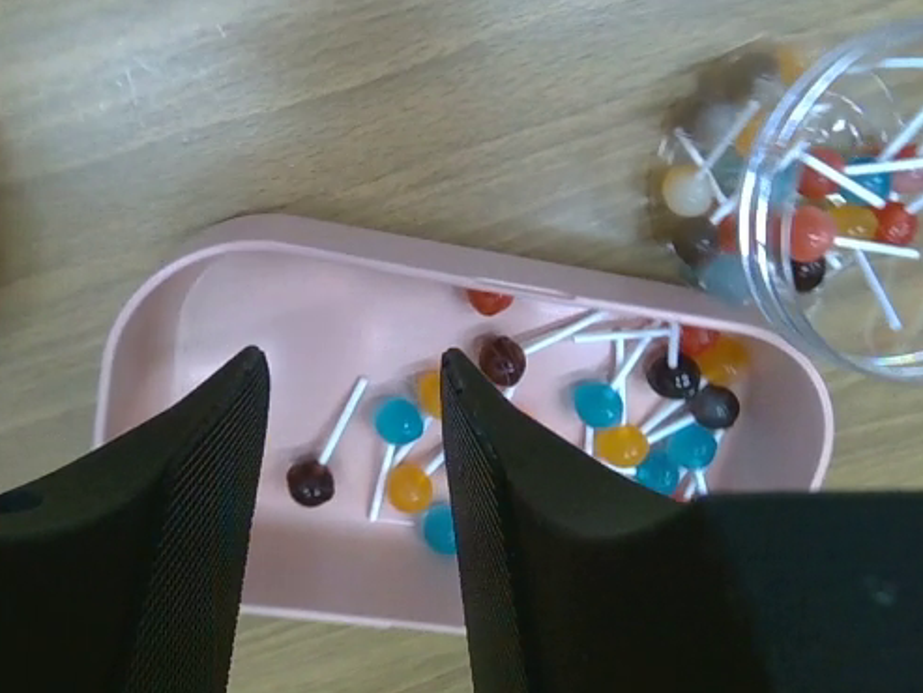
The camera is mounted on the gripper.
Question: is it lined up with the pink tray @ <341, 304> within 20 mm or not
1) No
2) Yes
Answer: 1

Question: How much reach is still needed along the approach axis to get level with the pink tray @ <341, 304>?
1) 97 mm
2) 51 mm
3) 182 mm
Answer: 2

